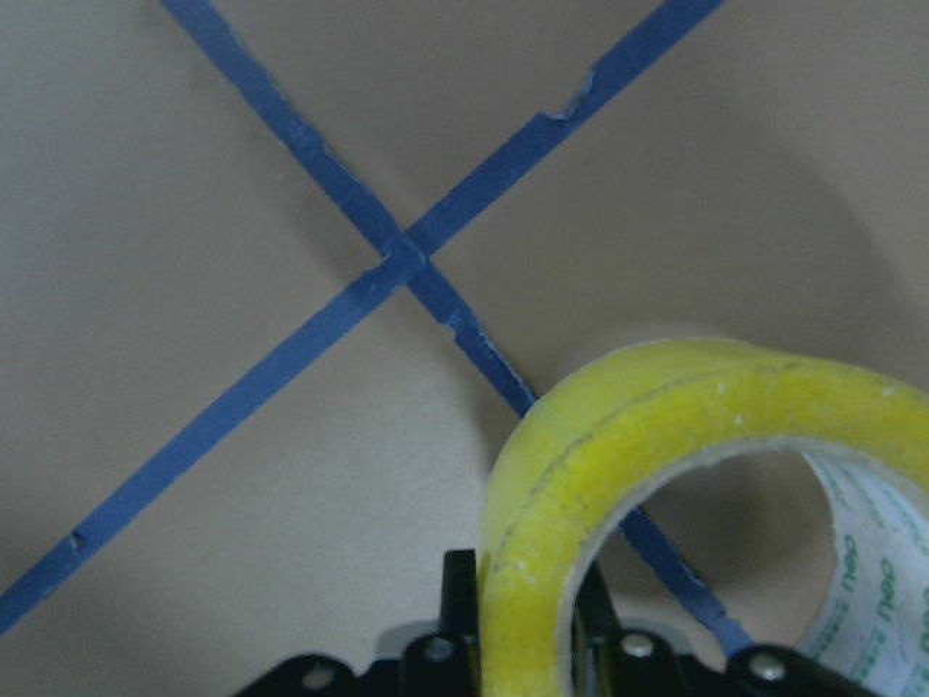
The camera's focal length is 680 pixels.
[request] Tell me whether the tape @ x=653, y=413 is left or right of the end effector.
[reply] Right.
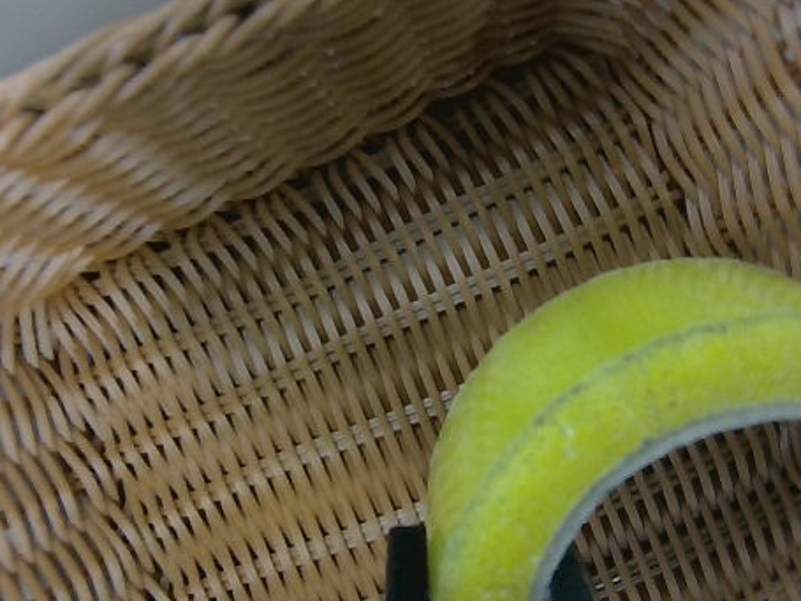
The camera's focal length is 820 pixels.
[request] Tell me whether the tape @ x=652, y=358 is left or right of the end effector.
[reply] Right.
